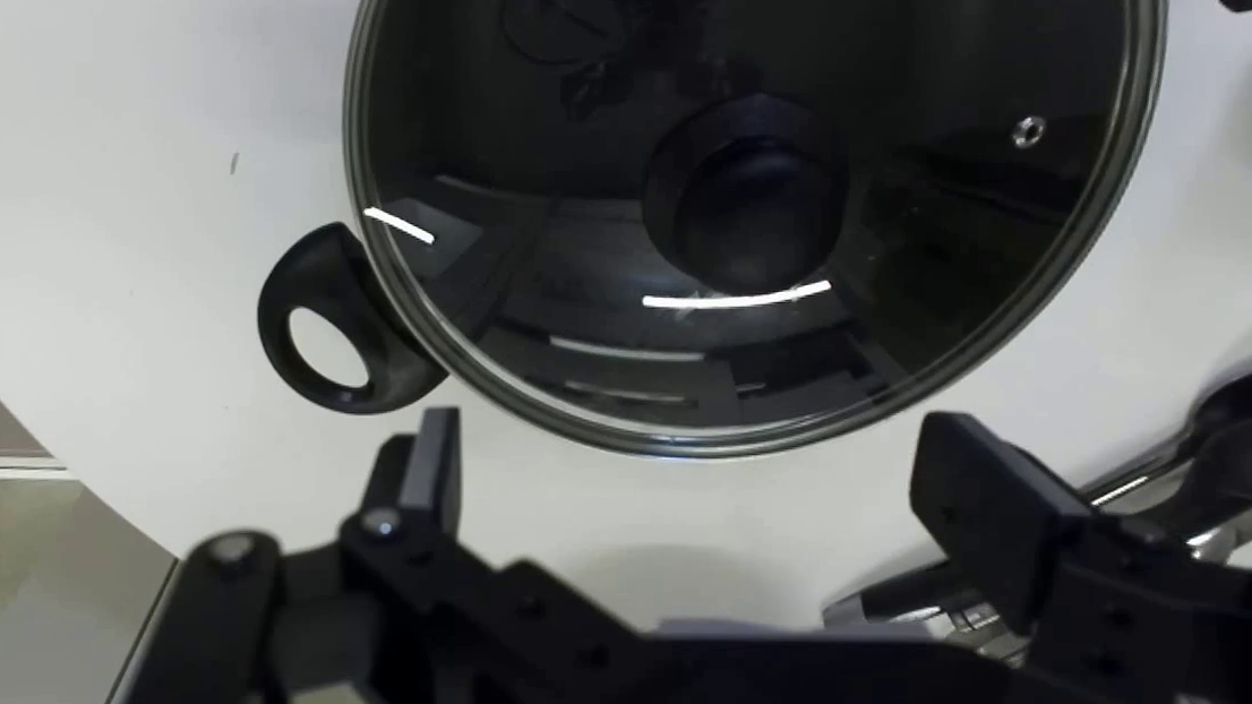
Reply with right or left: which side of the round black knob is the handle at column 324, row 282 on in the image?
left
Is the round black knob supposed to come closer to the camera or go farther from the camera to get to the handle?
farther
Is the gripper opening of 2 centimetres too narrow to fit around the round black knob? Answer yes or no.
yes
Which way does the handle have to go in the picture to reach the round black knob? Up or down?
up
